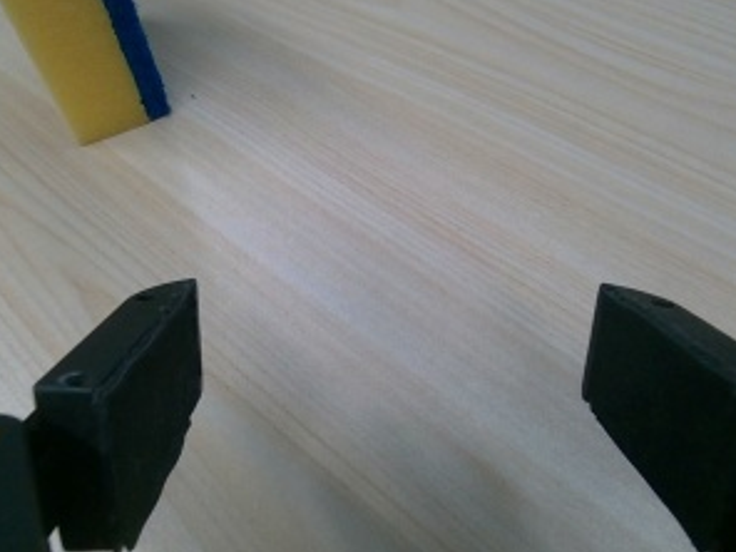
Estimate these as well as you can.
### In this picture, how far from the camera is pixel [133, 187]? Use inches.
Seen from the camera, pixel [133, 187] lies at a depth of 6.7 in.

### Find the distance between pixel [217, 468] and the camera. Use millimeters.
The distance between the lens and pixel [217, 468] is 126 mm.

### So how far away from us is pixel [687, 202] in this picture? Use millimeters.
Relative to the camera, pixel [687, 202] sits at a depth of 171 mm.

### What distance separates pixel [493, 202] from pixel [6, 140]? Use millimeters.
The direct distance between pixel [493, 202] and pixel [6, 140] works out to 167 mm.

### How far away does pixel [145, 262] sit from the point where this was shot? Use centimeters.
The estimated depth of pixel [145, 262] from the camera is 15.6 cm.

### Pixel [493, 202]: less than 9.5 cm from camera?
Nope

